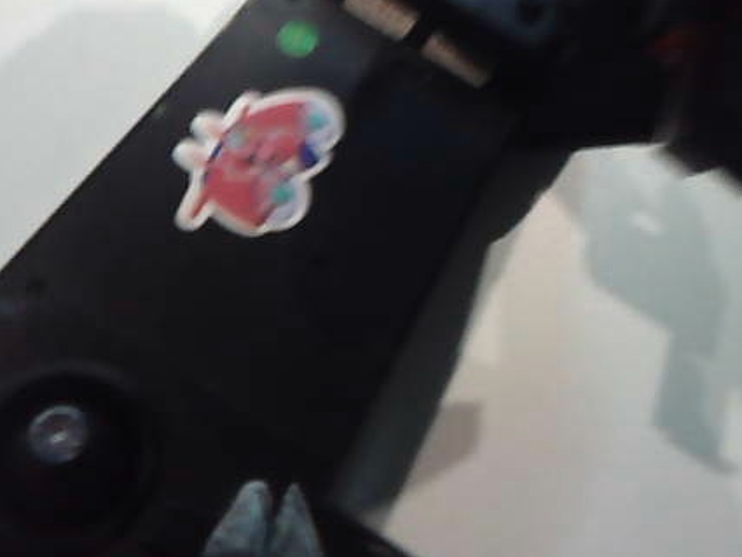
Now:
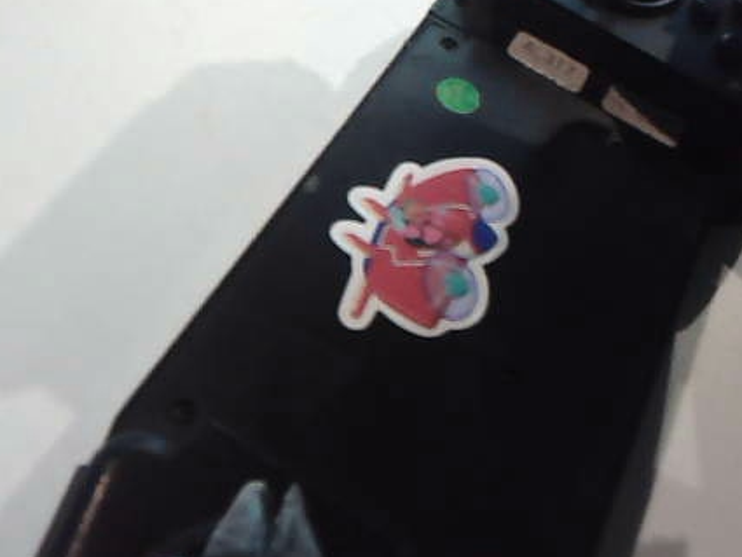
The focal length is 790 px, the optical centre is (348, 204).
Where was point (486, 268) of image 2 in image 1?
[308, 182]
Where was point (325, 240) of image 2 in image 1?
[168, 157]
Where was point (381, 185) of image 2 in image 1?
[221, 114]
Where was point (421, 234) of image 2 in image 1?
[253, 154]
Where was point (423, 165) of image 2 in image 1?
[260, 97]
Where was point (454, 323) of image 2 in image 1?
[275, 226]
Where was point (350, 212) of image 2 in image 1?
[192, 135]
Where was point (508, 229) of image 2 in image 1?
[331, 151]
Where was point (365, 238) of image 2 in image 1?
[204, 156]
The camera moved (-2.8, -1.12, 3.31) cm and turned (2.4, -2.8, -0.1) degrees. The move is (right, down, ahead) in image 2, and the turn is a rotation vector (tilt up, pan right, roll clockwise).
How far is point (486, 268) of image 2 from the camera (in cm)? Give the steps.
In image 1: (308, 182)
Lens distortion: small
Corrected for the turn = (308, 182) rotated by (-2.4, 2.8, 0.1) degrees = (347, 215)
Shift in x = 347 - 486 = -139 px
Pixels from centre = 347 - 348 = -1 px
Depth = (focal length * move right - pixels from centre * move ahead) / shift = (790 * (-2.8) - (-1) * 3.31) / (-139) = (-2212 - (-3.31)) / (-139) = -2208.69 / (-139) = 15.9 cm
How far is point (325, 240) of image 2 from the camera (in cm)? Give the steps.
In image 1: (168, 157)
Lens distortion: small
Corrected for the turn = (168, 157) rotated by (-2.4, 2.8, 0.1) degrees = (209, 190)
Shift in x = 209 - 325 = -116 px
Pixels from centre = 209 - 348 = -139 px
Depth = (focal length * move right - pixels from centre * move ahead) / shift = (790 * (-2.8) - (-139) * 3.31) / (-116) = (-2212 - (-460.09)) / (-116) = -1751.91 / (-116) = 15.1 cm
